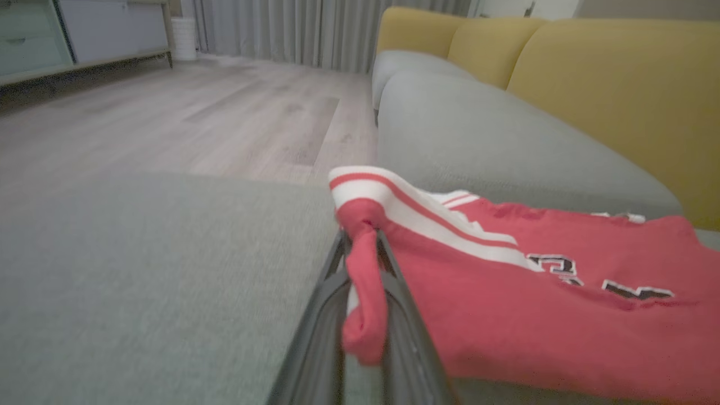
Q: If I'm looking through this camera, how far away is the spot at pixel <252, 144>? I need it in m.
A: 1.23 m
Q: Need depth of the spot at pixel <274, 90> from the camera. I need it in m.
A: 2.05 m
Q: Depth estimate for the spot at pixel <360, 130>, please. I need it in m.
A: 1.56 m
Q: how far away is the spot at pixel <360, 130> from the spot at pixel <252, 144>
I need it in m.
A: 0.61 m
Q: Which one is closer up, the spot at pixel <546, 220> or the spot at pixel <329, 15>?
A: the spot at pixel <546, 220>
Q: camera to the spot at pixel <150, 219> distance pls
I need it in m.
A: 0.23 m
